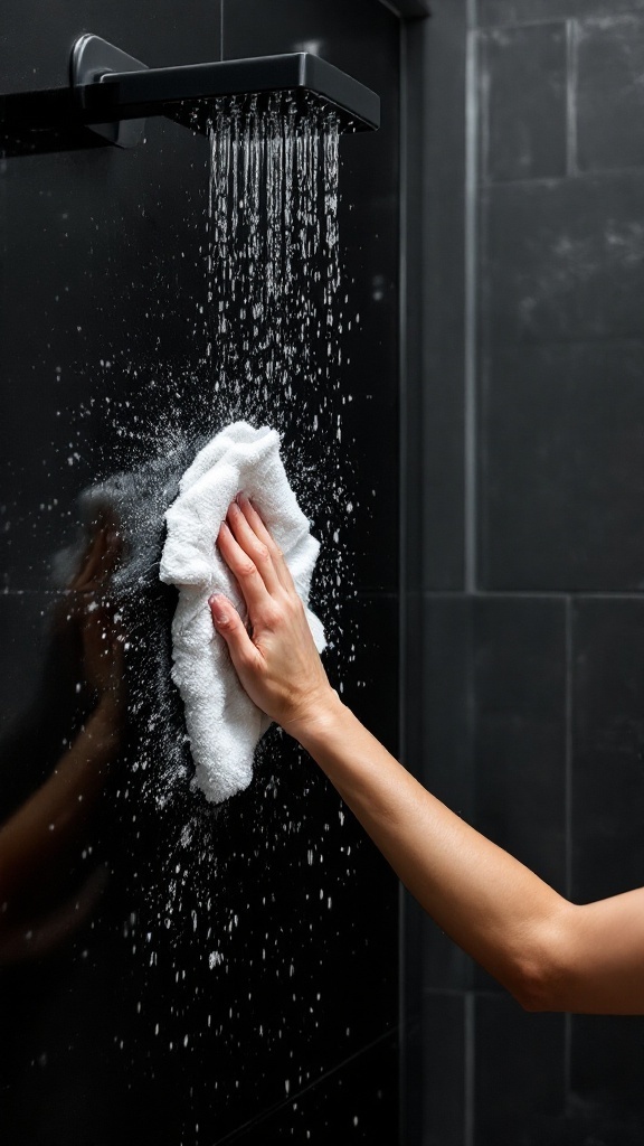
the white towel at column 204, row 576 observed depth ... 1.44m
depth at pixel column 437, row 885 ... 1.38m
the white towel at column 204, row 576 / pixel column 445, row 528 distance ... 0.63m
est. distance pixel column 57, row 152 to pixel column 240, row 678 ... 0.41m
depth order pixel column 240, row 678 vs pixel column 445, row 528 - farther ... pixel column 445, row 528
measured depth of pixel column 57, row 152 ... 1.34m
